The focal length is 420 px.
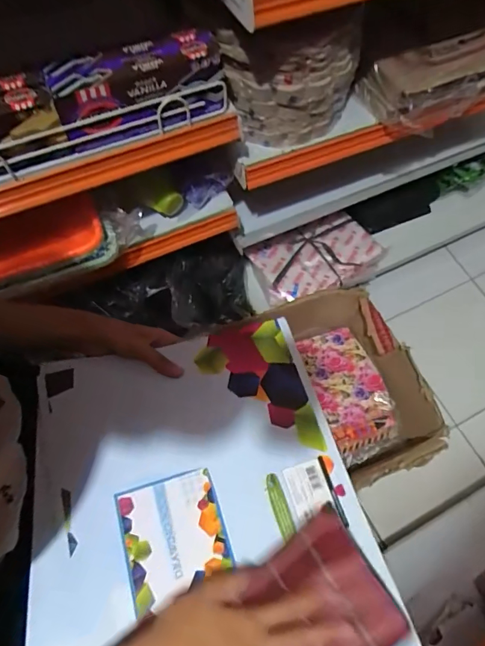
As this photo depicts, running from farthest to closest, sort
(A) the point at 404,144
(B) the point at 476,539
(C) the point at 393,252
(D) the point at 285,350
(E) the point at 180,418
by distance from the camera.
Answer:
(C) the point at 393,252, (A) the point at 404,144, (B) the point at 476,539, (D) the point at 285,350, (E) the point at 180,418

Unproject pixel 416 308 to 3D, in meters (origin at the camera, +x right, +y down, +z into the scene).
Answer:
(0.489, -0.040, 1.189)

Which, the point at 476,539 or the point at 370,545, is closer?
the point at 370,545

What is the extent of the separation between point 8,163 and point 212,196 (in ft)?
1.152

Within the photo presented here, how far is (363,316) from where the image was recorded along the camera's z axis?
3.011 feet

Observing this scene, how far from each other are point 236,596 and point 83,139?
20.68 inches

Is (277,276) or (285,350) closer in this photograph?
(285,350)

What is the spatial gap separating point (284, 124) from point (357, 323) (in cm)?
53.0

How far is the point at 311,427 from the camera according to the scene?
483 mm

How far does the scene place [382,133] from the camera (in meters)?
0.743

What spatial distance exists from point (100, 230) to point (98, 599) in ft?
1.665

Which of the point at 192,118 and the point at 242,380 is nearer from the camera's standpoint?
the point at 242,380

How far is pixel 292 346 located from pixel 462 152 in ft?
2.606

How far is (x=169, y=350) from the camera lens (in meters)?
0.506

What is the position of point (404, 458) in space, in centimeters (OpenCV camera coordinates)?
(30.2, 25.2, 78.9)

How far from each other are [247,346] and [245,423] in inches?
3.68

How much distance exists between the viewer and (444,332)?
1.173 m

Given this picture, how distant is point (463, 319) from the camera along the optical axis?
115.6cm

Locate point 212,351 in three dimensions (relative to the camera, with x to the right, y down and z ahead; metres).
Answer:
(-0.036, 0.034, 0.509)

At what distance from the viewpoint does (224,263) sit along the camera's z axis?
969 millimetres

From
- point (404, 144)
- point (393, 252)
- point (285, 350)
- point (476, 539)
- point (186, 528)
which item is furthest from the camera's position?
point (393, 252)

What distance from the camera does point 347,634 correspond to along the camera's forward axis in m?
0.381

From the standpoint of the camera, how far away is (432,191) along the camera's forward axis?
1.079 meters
